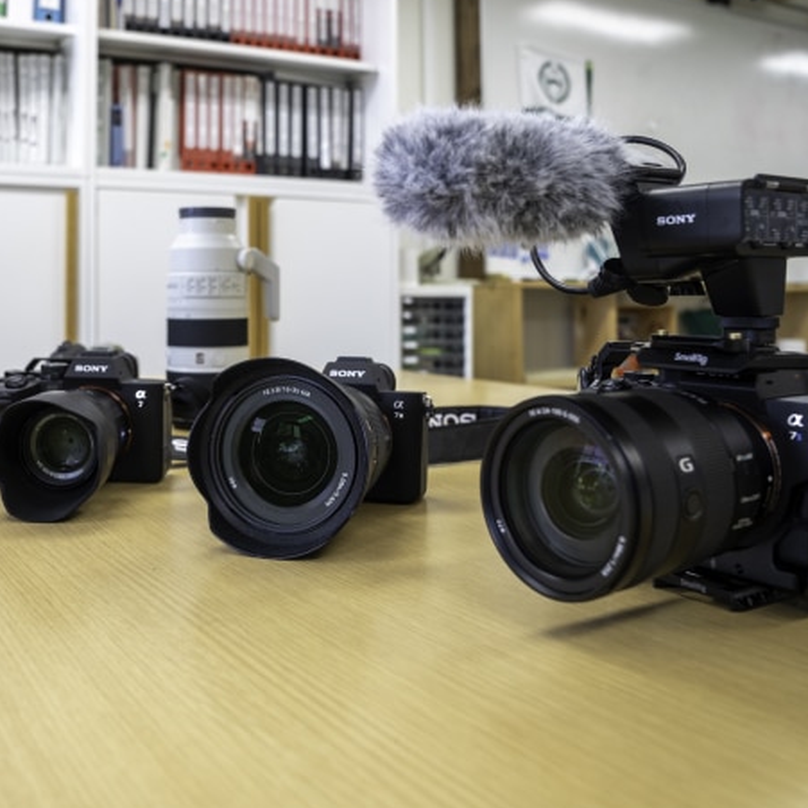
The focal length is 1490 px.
Planning a pinch grasp: is the white telephoto lens at 205,296 narrower than the 11 centimeters finger gap? (yes/no)
yes
How wide must the gripper open to fit around the shotgun microphone at 500,176 (centimetres)?
7.7 centimeters wide.
What would a ruler say the camera lens at 620,486 is, lengthwise (centimetres)?
About 16.1 centimeters.
